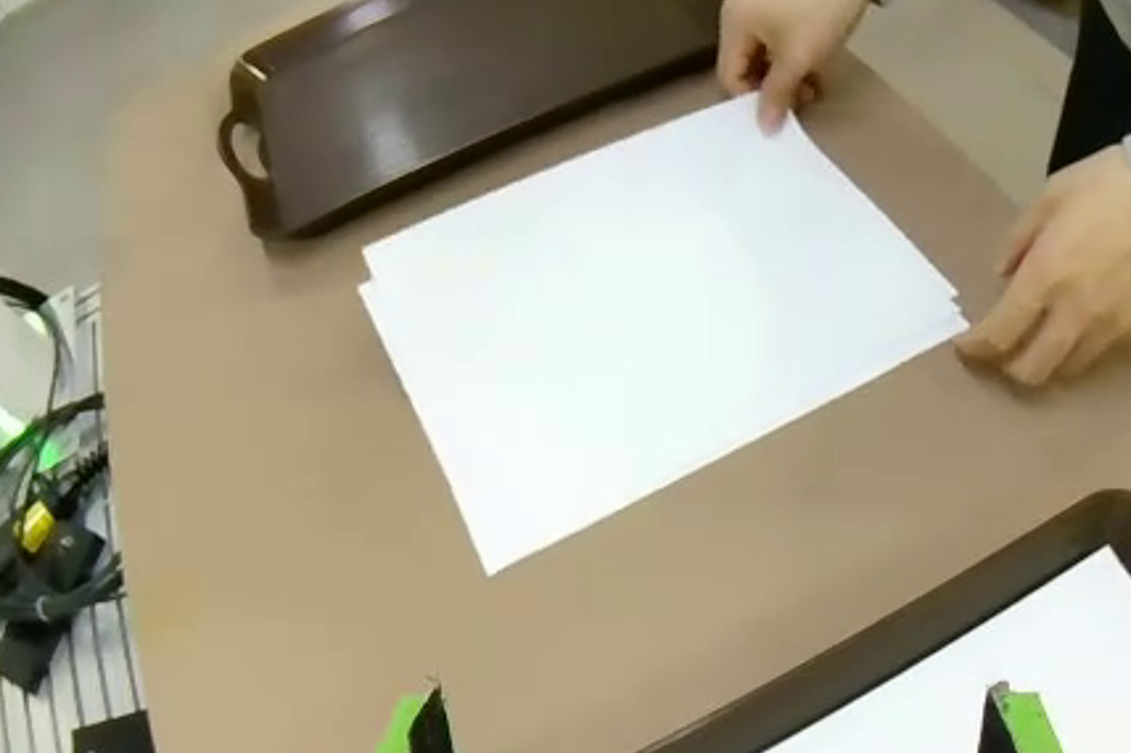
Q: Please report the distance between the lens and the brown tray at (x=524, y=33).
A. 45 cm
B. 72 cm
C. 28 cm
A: B
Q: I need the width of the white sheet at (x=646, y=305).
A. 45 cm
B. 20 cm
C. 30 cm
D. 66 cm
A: C
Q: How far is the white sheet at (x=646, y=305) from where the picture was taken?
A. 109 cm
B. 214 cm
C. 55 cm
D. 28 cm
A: C
